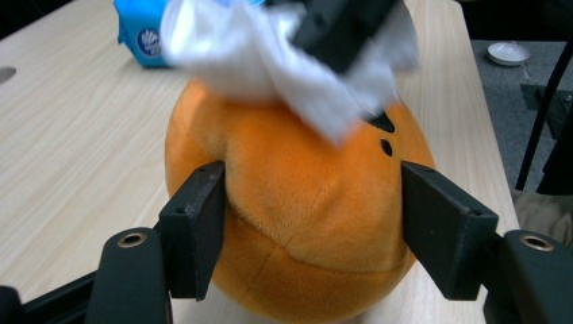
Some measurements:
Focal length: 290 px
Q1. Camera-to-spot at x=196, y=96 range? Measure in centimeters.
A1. 9.0 cm

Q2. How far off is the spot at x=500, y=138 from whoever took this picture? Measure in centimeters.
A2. 105.6 cm

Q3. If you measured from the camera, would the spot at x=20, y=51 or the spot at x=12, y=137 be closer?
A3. the spot at x=12, y=137

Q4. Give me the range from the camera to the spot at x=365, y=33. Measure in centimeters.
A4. 7.8 cm

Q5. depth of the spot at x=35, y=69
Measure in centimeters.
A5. 34.5 cm

